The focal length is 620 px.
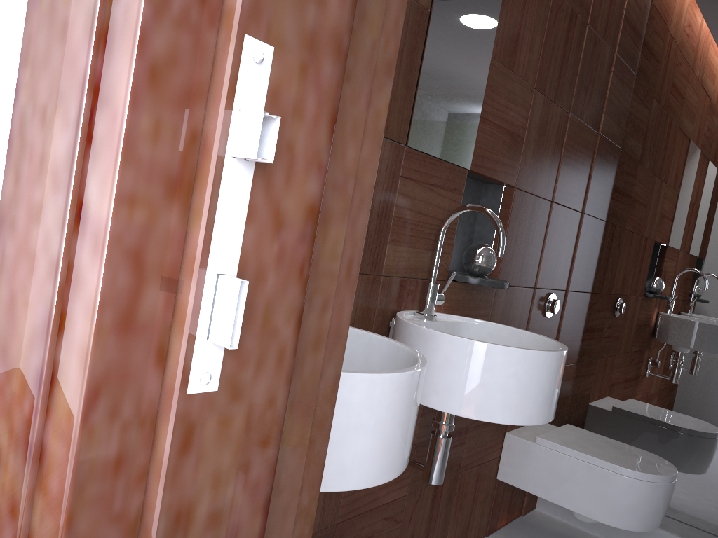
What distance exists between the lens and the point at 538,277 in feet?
7.42

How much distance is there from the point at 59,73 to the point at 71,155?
34 mm

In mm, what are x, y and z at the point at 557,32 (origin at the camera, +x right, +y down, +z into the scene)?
(647, -770, 2024)

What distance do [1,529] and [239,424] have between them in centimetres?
10

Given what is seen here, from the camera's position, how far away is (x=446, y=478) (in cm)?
199

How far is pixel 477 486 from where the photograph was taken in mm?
2186

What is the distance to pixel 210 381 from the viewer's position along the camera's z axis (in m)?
0.24

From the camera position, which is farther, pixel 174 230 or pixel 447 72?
pixel 447 72

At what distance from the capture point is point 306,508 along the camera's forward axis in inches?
14.2

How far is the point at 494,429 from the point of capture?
7.25 ft

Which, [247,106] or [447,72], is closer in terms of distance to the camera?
[247,106]

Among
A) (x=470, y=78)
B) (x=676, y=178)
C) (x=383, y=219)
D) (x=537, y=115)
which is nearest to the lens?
(x=383, y=219)

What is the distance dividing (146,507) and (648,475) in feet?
6.98

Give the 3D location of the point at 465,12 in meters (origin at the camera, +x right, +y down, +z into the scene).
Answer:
(0.27, -0.65, 1.58)

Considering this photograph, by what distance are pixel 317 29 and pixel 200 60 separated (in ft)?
0.18

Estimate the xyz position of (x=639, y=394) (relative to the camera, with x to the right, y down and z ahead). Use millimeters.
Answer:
(1169, 522, 2594)

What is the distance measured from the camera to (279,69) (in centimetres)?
24

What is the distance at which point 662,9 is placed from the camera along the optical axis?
2621 millimetres

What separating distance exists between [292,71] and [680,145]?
8.85ft

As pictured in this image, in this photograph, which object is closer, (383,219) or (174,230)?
(174,230)

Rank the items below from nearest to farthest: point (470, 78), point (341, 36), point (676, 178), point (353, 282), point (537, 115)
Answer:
point (341, 36) → point (353, 282) → point (470, 78) → point (537, 115) → point (676, 178)

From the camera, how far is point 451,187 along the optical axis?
169cm

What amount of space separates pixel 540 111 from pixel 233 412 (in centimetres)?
197
